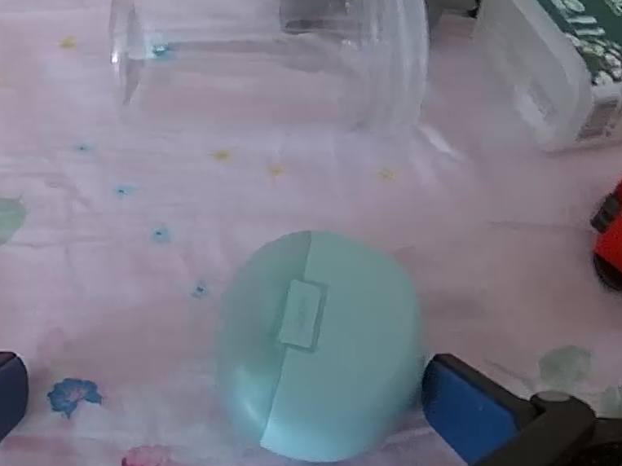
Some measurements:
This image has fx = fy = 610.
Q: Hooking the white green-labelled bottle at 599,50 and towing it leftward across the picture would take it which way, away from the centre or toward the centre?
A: toward the centre
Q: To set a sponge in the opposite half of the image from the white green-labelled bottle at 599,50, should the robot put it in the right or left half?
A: left
